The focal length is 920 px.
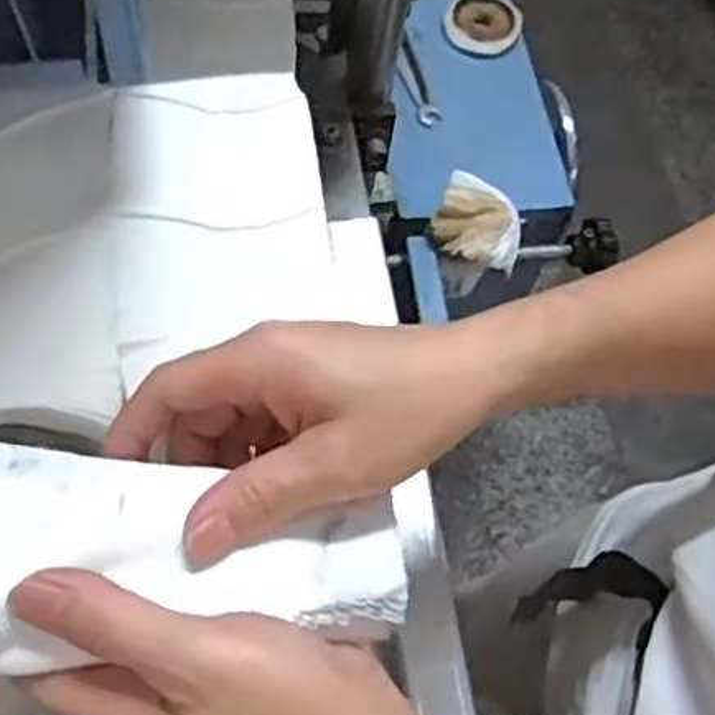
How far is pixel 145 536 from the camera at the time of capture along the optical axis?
31.9 centimetres

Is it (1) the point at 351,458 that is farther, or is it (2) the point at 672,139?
(2) the point at 672,139

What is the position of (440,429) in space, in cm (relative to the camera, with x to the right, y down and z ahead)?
(2.9, 2.5, 32.5)

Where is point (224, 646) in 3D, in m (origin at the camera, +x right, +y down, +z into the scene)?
(-0.040, 0.087, 0.279)

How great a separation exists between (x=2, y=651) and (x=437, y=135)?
66.8 cm

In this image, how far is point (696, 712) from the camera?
16.13 inches

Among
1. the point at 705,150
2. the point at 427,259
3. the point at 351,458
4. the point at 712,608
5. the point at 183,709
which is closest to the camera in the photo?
the point at 183,709

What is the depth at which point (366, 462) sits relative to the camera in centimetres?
31.9

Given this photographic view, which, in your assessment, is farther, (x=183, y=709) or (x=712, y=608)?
(x=712, y=608)

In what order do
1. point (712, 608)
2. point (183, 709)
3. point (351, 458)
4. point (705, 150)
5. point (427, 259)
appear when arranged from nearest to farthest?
1. point (183, 709)
2. point (351, 458)
3. point (712, 608)
4. point (427, 259)
5. point (705, 150)

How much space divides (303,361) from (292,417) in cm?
2.2

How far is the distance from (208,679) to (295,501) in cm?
7.0

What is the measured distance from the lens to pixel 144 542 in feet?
1.041

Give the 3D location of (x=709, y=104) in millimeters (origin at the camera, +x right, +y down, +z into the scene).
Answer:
(712, -514, 1867)

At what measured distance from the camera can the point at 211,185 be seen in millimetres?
487

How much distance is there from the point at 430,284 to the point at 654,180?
124.7 centimetres

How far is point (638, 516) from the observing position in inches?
24.85

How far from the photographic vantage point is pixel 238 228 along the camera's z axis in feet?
1.571

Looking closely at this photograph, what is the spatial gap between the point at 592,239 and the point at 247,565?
2.012 feet

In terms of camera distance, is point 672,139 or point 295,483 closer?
point 295,483

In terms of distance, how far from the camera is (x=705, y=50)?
188.5 centimetres

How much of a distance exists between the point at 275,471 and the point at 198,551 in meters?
0.038

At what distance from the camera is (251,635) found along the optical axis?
28.7cm
